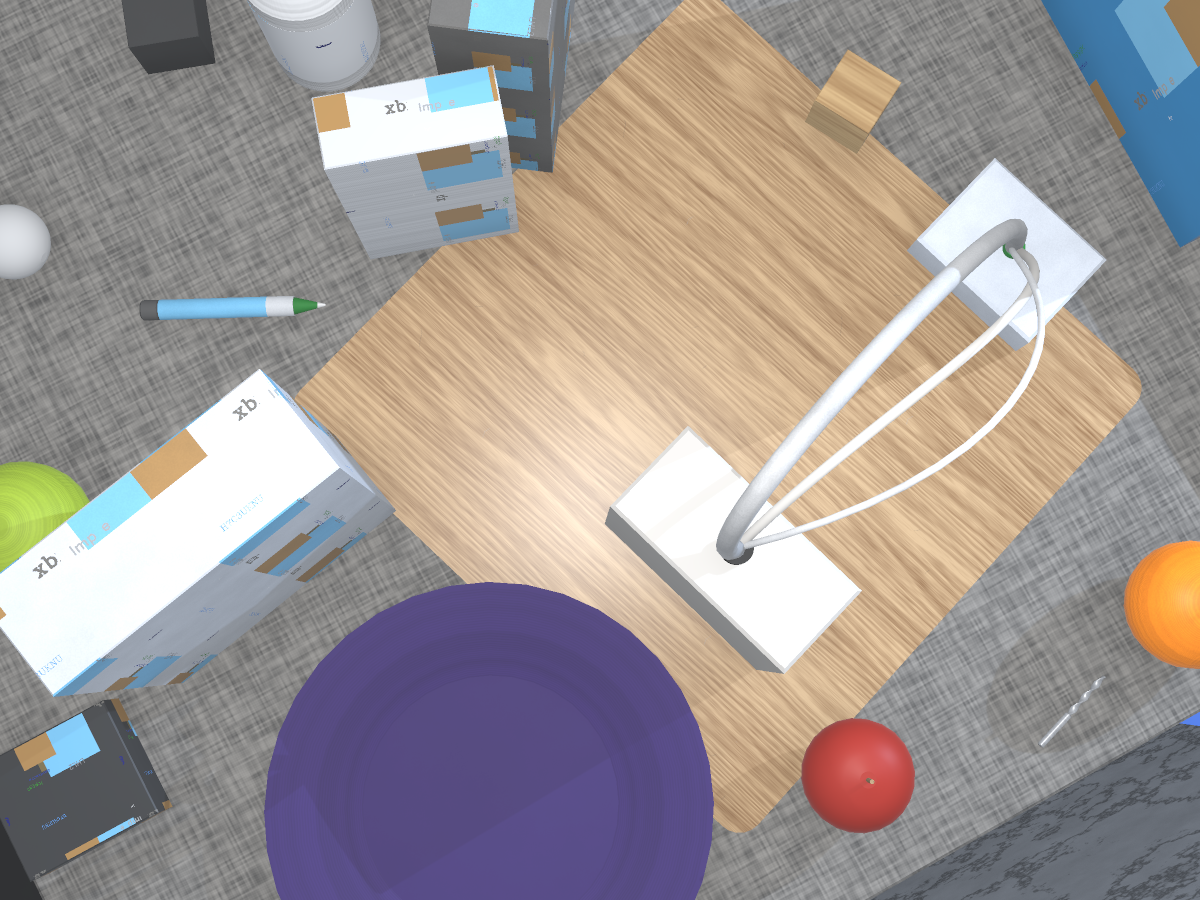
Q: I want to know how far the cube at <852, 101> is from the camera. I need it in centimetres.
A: 87.6 cm
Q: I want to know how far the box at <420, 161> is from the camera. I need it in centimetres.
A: 74.0 cm
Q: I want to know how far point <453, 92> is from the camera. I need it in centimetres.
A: 73.1 cm
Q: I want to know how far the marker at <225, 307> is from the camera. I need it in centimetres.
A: 87.8 cm
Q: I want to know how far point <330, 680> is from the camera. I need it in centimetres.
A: 84.7 cm
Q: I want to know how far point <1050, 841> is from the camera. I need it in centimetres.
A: 139.4 cm
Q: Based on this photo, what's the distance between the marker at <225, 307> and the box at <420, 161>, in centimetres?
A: 20.2 cm
